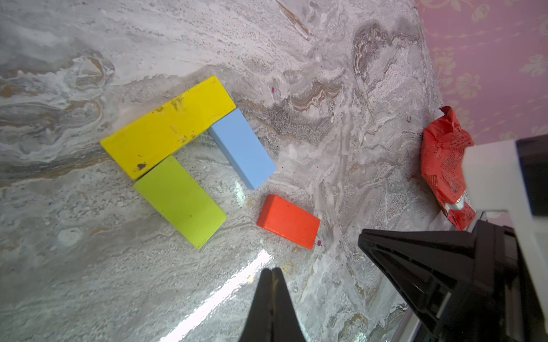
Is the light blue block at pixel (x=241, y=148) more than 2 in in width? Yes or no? No
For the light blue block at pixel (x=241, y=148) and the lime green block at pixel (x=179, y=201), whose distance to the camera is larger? The light blue block
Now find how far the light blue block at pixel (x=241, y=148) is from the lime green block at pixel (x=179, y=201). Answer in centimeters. 6.0 cm
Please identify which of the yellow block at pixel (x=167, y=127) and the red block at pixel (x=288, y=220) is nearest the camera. The yellow block
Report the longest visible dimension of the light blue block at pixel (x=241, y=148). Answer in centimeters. 6.0 cm
